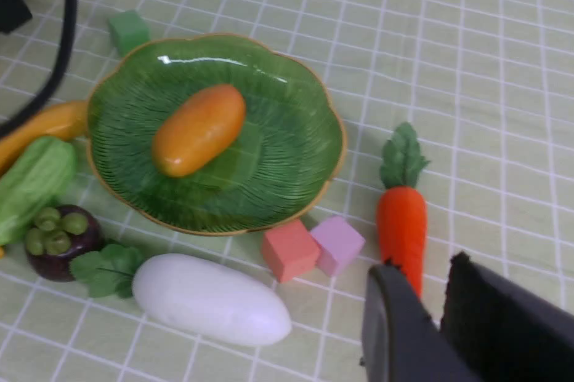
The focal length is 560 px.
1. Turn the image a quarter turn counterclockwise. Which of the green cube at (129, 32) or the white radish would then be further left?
the green cube
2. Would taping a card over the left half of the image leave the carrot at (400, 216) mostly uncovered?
yes
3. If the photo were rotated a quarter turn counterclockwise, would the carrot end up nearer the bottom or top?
top
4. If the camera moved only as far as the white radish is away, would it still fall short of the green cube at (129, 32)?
yes
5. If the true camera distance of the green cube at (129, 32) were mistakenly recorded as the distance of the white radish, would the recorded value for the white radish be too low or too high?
too high
